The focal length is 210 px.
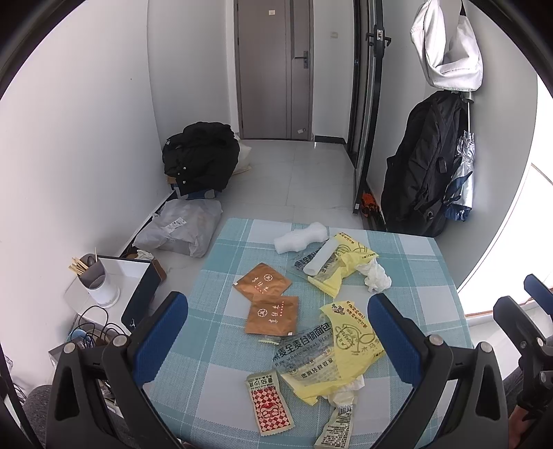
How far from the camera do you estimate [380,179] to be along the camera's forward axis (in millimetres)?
1037

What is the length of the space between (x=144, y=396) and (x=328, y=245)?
1.067 ft

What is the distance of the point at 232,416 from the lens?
16.5 centimetres

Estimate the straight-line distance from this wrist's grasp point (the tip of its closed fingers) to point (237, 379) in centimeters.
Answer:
15.4

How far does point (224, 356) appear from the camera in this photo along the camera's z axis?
0.727ft

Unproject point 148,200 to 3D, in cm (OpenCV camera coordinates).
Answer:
(-69.8, -19.1, 100.7)

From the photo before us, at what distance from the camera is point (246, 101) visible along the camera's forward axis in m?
2.06

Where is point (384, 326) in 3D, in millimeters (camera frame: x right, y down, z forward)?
(50, 42, 83)

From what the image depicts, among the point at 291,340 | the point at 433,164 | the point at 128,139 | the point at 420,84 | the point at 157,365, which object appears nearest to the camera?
the point at 157,365

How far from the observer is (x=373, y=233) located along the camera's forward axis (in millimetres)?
382

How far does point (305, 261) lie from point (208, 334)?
174 mm

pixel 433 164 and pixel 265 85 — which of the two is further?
pixel 265 85

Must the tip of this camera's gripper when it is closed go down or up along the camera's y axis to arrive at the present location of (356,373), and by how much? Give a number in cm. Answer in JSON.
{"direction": "down", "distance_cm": 11.1}

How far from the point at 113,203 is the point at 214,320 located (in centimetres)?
86.1

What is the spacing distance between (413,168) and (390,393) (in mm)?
483

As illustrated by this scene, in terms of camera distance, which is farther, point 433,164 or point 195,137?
point 195,137

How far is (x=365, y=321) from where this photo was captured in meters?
0.23

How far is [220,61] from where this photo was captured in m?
1.54

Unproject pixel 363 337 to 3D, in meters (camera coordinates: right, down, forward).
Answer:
(0.098, 0.114, 0.206)

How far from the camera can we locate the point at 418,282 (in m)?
0.29

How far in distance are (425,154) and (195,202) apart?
3.325 feet

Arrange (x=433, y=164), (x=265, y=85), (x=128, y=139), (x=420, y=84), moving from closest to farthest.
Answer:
(x=433, y=164)
(x=420, y=84)
(x=128, y=139)
(x=265, y=85)

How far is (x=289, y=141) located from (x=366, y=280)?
2.25m

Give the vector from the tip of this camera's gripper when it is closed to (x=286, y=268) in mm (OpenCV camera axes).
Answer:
(17, 15, 196)

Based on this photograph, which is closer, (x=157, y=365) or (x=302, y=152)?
(x=157, y=365)

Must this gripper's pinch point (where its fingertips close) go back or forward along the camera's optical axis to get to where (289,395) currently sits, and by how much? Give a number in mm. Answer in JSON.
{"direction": "forward", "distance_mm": 58}

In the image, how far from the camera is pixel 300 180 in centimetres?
147.5
